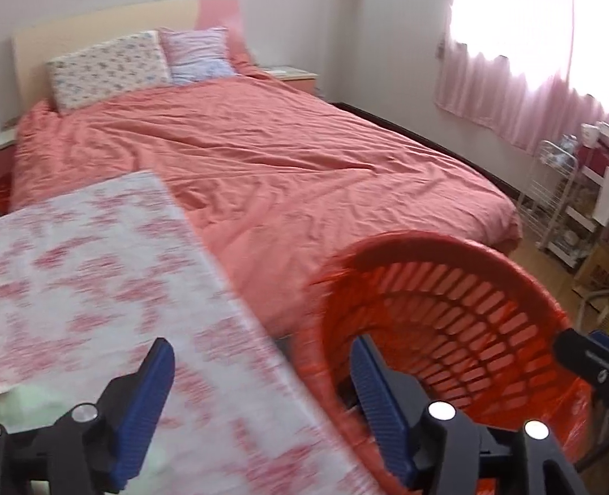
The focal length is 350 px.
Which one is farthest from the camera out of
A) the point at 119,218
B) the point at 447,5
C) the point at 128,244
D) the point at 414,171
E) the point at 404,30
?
the point at 404,30

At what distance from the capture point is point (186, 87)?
5.529 ft

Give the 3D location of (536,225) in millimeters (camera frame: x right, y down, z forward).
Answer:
(1415, -147, 1763)

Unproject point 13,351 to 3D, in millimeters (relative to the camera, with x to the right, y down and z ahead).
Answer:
(-210, 75, 179)

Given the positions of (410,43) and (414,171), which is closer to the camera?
(414,171)

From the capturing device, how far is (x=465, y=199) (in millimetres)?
952

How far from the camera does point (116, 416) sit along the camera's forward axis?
66mm

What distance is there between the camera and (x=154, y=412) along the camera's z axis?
0.083m

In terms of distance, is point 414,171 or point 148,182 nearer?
point 148,182

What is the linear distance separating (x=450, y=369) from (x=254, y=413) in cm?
32.9

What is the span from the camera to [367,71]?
2704mm

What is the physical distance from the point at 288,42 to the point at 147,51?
4.000 ft

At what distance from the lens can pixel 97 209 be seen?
12.74 inches

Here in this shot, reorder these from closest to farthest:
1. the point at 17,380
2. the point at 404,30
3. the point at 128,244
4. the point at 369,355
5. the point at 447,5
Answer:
the point at 369,355
the point at 17,380
the point at 128,244
the point at 447,5
the point at 404,30

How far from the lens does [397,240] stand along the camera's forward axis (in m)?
0.340

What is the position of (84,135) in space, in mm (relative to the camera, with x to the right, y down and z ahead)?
(-890, -479, 1173)

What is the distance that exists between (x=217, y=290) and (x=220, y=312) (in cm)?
2.2

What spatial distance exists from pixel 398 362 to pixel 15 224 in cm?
51.2

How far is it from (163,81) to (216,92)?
1.199 ft

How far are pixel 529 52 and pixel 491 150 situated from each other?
30.51 inches

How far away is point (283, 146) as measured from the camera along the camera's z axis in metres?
1.143

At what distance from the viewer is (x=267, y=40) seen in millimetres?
2291

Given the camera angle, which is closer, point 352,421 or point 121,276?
point 352,421
